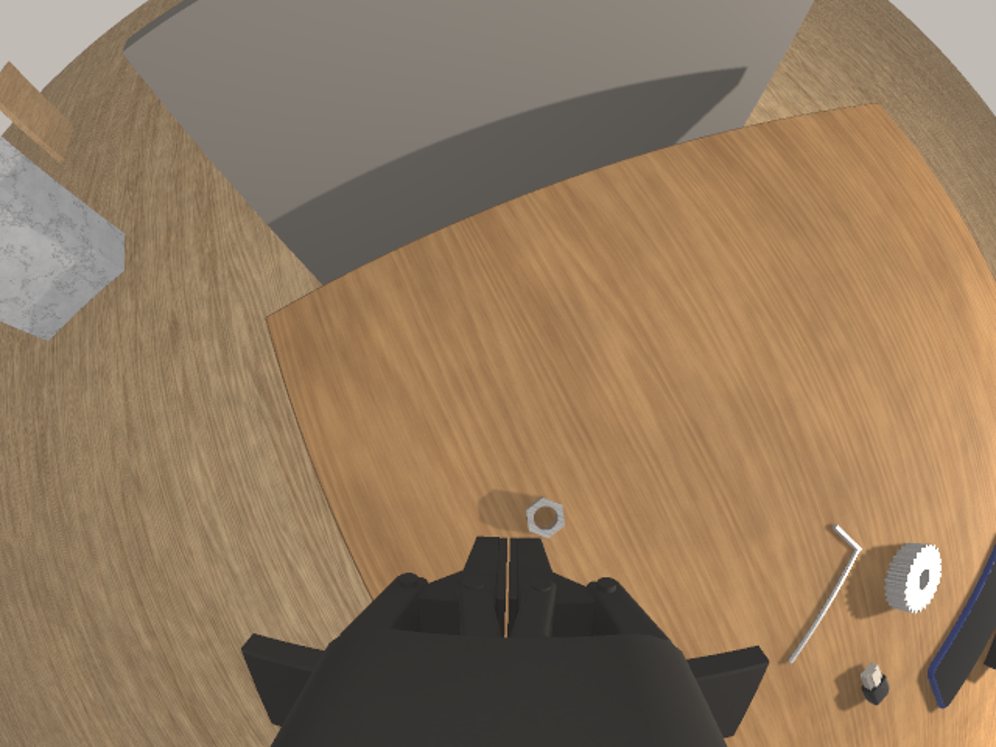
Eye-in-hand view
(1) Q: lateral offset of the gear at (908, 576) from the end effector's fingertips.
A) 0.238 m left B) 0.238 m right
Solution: B
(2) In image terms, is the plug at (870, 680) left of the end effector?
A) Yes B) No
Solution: B
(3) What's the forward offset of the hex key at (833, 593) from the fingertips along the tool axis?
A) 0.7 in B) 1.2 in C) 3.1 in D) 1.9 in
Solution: D
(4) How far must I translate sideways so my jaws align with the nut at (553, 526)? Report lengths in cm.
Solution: 1.9 cm right
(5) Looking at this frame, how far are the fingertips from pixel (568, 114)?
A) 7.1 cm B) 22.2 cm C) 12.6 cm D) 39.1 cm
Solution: D
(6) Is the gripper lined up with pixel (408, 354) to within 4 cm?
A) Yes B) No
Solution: B
